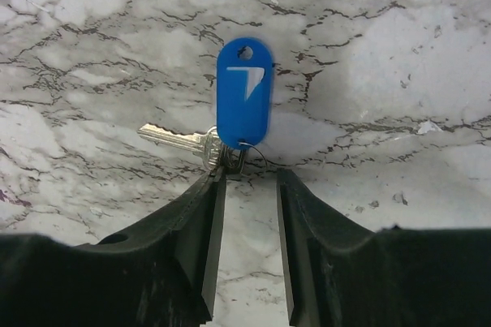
Which way, and how far, should the hand shift sideways to be centered on the blue-headed key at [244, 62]? Tell me briefly. -> Around 0.1 cm left.
How far forward along the approach axis does the blue-headed key sit relative to the gripper's fingertips? Tell me briefly. -> 2.2 cm.
